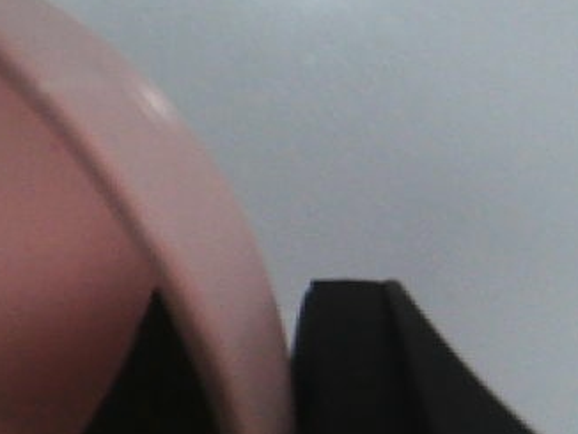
### What's the straight distance from the spot at pixel (117, 365) over to the spot at pixel (474, 78)? (in centimeters) Just the number.
22.4

### Given the spot at pixel (117, 365) and the spot at pixel (474, 78), return the one farther from the camera.
spot at pixel (474, 78)

### Please report the distance between the lens and the spot at pixel (461, 71). (in centimeters) Just the number.
33.4

### What depth would a depth sensor at the camera report for the spot at pixel (351, 36)? (in centimeters) Just the number.
34.3

### I'm trying to tell which is farther from the camera, the spot at pixel (328, 123) or the spot at pixel (316, 401).
spot at pixel (328, 123)

### Distance of the spot at pixel (351, 36) relative to the spot at pixel (316, 401)? (in centimeters) Just the number.
26.8

